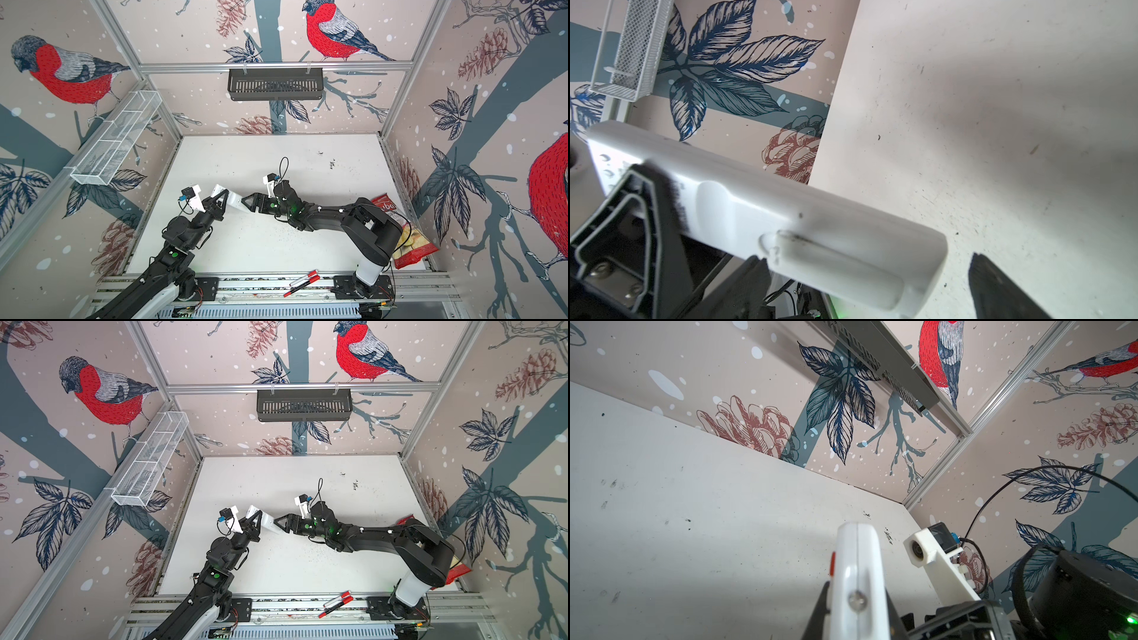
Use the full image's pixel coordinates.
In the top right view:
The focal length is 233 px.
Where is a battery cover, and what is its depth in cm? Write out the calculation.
Location: (842, 263)
Edges: (758, 243), (900, 299)
Span in the image = sqrt((900 - 758)^2 + (299 - 243)^2) = 153 px
Physical span ≈ 6.9 cm
Distance = focal length * physical span / span in the image = 233 * 6.9 / 153 = 10.5 cm
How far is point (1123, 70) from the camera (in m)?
0.14
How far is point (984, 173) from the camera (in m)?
0.20
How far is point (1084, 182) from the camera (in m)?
0.14
